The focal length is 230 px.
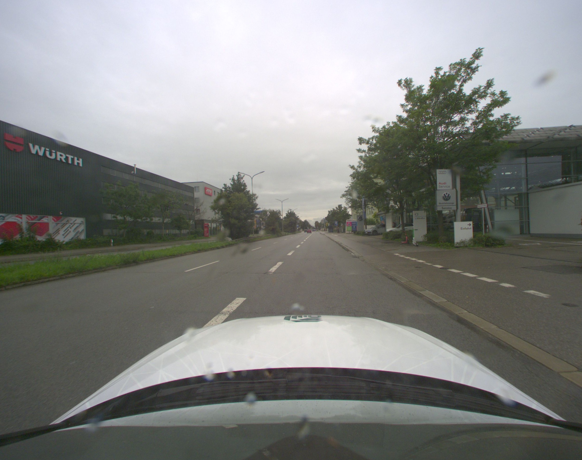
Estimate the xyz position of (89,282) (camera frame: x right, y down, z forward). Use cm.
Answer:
(-582, 151, 686)

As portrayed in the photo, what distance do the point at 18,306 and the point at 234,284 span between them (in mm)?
4222

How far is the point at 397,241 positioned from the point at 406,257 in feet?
33.0

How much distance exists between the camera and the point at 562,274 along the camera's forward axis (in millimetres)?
5670

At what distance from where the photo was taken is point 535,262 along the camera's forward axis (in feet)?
24.3

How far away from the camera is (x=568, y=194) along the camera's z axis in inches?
551

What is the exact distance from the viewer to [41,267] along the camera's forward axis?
25.1 ft

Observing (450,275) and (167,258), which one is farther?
(167,258)

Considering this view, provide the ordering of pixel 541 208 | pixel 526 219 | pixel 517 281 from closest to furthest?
pixel 517 281, pixel 541 208, pixel 526 219

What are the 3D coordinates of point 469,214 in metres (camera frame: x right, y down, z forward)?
(14.07, -1.20, 17.39)

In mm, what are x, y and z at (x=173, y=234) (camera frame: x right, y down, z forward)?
(-24309, 826, 48406)

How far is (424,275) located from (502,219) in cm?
1619

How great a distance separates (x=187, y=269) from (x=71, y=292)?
3.44 metres

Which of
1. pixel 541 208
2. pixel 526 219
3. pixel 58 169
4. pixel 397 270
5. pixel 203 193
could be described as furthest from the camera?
pixel 203 193

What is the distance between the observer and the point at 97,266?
8.96 metres

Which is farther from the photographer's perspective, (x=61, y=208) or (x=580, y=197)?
(x=61, y=208)

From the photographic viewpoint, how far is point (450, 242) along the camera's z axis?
15.8m

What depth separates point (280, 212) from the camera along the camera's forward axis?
47.5m

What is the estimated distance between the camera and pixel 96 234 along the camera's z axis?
31.9m

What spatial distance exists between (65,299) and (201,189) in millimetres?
63934

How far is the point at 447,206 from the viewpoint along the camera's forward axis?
43.4 ft

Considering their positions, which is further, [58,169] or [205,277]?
[58,169]

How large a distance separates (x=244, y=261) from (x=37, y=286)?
666 centimetres
